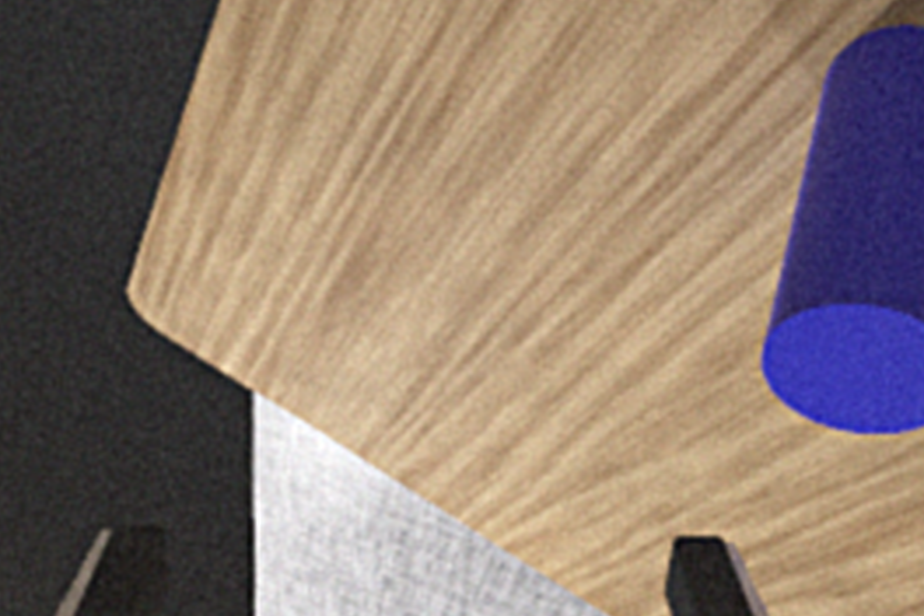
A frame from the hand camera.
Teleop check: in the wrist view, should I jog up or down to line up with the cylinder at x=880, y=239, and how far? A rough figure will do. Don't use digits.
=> forty-seven millimetres up
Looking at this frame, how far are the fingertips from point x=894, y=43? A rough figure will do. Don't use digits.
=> one hundred thirty-nine millimetres
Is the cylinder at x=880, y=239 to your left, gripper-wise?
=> nope
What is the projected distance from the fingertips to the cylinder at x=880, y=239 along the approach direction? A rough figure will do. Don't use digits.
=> twenty-two millimetres
